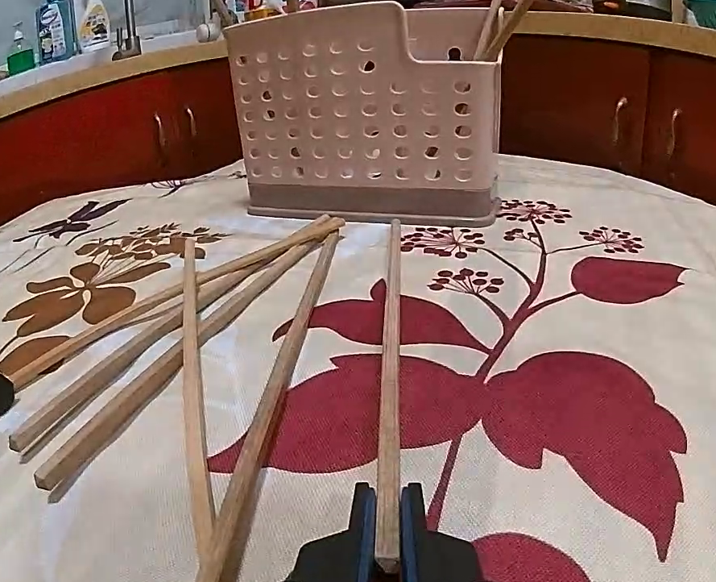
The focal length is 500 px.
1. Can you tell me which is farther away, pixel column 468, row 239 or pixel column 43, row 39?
pixel column 43, row 39
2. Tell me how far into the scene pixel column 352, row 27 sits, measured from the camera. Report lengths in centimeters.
27.7
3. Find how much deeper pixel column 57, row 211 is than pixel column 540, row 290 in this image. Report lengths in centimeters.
30.5
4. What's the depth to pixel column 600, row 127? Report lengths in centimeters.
63.5
